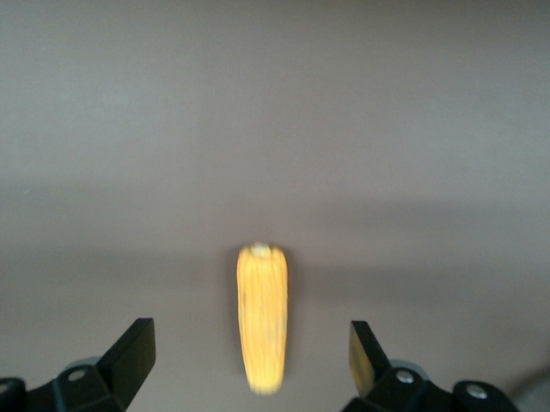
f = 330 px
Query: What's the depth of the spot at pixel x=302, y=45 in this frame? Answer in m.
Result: 0.320 m
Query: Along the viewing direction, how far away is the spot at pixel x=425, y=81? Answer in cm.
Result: 32.4 cm
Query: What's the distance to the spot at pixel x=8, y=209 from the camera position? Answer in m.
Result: 0.352 m
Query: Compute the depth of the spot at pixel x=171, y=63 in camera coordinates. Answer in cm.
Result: 32.4 cm
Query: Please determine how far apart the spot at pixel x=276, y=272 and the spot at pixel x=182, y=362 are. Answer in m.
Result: 0.168 m
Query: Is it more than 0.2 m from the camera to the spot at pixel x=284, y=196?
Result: yes
